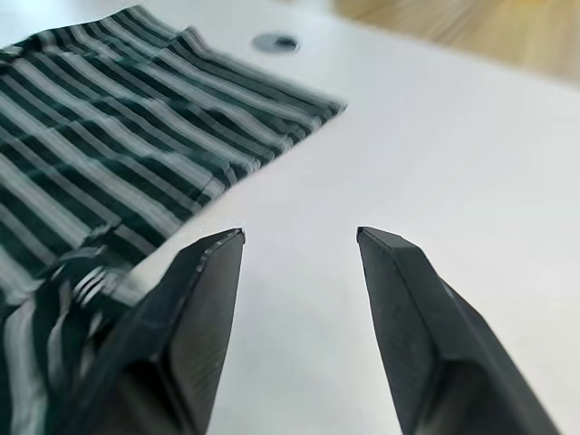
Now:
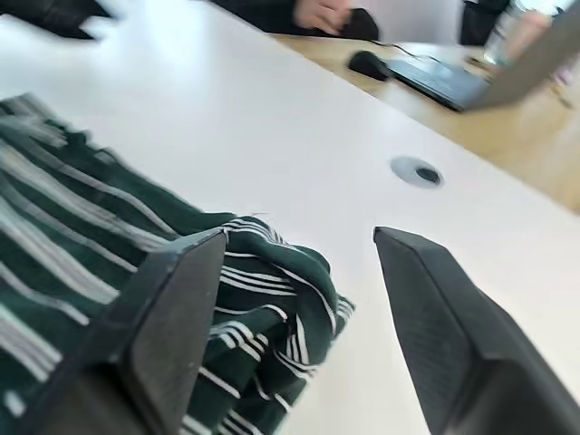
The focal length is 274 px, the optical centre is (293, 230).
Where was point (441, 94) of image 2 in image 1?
out of view
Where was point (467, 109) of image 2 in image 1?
out of view
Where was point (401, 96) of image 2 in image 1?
out of view
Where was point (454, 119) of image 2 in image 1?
out of view
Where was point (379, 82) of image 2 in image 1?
out of view
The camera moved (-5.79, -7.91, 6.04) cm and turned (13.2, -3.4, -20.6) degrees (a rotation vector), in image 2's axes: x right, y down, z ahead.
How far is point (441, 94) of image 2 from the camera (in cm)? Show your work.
Match in image 1: out of view, so can't triangulate
Estimated depth ~ 50.9 cm
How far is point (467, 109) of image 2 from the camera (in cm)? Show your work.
Match in image 1: out of view, so can't triangulate
Estimated depth ~ 50.4 cm
